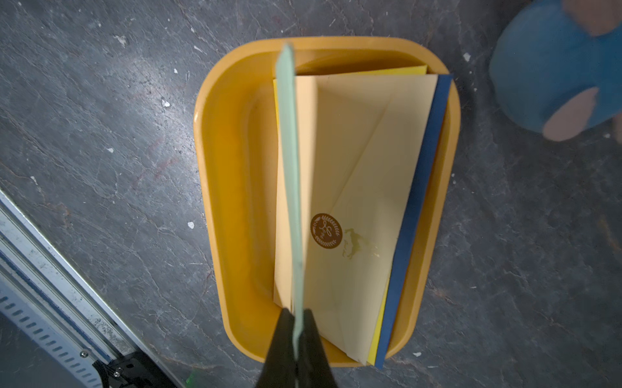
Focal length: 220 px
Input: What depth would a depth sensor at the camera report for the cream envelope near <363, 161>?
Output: about 14.4 centimeters
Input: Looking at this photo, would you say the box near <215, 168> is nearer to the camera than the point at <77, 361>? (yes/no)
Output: yes
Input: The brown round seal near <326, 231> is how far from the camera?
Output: about 17.4 centimeters
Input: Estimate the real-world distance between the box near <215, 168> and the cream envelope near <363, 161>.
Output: about 10.4 centimeters
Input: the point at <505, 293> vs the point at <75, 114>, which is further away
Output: the point at <505, 293>
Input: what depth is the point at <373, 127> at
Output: about 13.5 centimeters
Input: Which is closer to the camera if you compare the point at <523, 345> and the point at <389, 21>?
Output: the point at <389, 21>
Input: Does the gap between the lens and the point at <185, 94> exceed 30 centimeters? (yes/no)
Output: no
